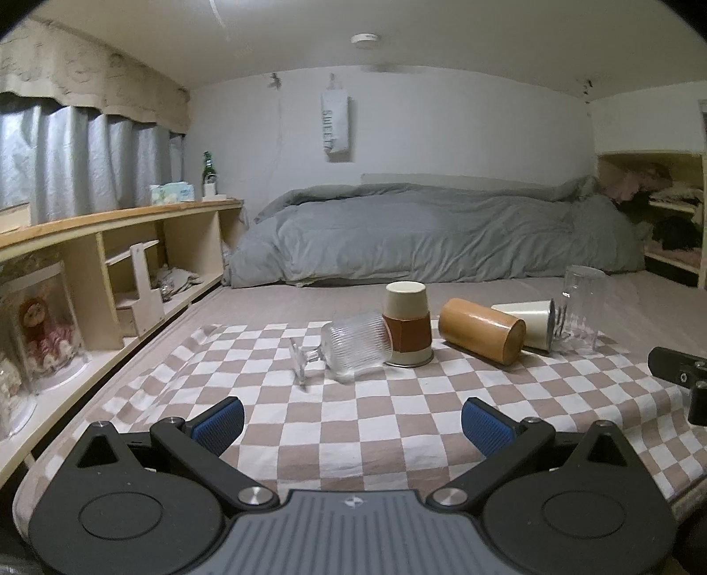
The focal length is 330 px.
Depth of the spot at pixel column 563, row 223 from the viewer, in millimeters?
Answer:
1280mm
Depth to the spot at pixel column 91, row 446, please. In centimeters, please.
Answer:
6.9cm
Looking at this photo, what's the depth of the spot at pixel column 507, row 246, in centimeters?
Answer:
118.5cm
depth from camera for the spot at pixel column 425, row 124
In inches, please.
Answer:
52.6in
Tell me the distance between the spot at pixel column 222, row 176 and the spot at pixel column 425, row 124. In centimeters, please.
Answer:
100.0cm
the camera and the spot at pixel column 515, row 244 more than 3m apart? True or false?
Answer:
false
